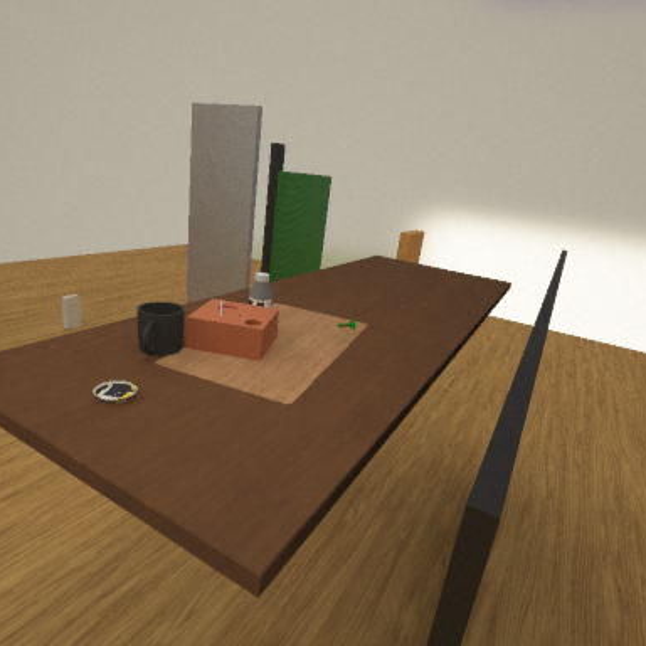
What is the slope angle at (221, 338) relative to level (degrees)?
90
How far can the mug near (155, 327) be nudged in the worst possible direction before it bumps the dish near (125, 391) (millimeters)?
82
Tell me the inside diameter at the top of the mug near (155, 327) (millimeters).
72
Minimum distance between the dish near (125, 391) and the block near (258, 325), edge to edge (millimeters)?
177
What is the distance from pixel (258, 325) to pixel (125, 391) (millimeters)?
275
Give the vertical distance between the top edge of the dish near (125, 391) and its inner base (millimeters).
8
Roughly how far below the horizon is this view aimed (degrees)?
18
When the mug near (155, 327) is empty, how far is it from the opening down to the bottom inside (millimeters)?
69
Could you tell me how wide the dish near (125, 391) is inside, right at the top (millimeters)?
56
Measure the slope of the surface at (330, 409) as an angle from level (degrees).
0
